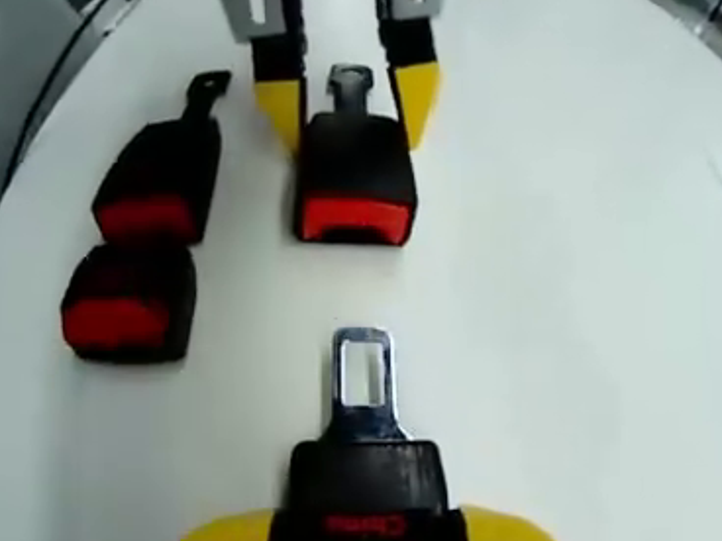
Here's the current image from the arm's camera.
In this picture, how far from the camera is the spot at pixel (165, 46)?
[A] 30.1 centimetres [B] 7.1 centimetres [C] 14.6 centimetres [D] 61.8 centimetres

A

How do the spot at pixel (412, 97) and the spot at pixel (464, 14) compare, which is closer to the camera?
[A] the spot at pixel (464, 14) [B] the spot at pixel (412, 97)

B

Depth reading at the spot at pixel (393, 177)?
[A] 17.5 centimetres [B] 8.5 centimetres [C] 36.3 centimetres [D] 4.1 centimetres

A

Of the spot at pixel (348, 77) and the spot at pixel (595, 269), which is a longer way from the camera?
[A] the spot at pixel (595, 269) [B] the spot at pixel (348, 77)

B

